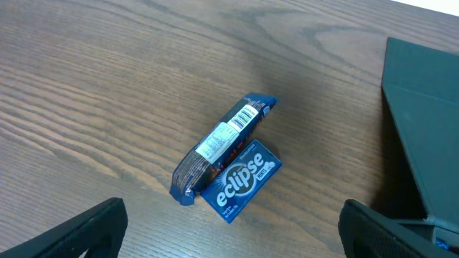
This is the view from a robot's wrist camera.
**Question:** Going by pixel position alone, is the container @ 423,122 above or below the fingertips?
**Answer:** Above

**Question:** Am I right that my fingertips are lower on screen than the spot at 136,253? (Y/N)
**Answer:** N

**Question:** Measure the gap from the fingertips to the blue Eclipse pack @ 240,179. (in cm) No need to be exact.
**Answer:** About 12 cm

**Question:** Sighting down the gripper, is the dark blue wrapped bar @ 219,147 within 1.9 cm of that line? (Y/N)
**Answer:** N

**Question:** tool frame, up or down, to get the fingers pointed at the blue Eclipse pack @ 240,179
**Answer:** Down

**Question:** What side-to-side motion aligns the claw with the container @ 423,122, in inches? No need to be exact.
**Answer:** Right by 8 in

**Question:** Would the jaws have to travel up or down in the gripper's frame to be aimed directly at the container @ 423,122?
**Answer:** Down

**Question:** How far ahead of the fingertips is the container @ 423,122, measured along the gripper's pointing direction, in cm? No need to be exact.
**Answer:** About 15 cm

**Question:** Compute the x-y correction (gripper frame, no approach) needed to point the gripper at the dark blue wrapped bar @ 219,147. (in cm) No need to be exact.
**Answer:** Left by 1 cm, then down by 4 cm

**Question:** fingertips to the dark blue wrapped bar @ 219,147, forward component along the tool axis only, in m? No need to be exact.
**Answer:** About 0.13 m

